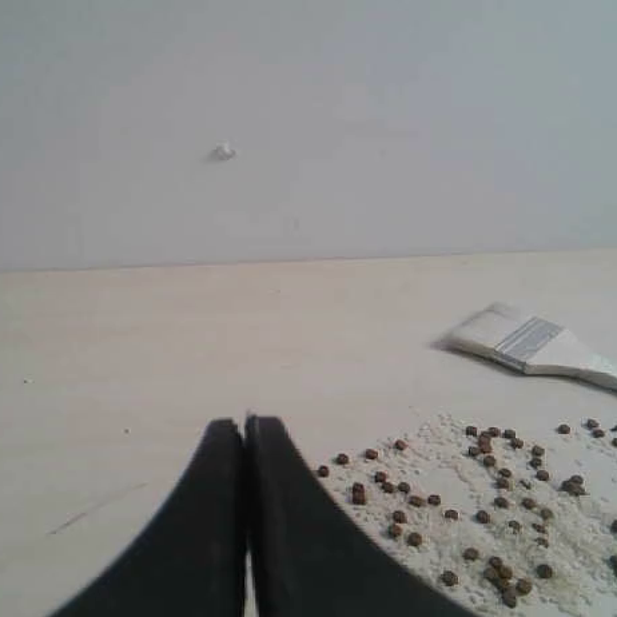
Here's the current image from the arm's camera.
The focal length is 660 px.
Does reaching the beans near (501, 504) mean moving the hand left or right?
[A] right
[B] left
[A]
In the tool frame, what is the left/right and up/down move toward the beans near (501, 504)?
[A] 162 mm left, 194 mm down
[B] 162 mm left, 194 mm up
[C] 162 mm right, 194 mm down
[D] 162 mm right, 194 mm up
[C]
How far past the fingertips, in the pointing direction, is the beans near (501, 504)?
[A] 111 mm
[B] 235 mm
[B]
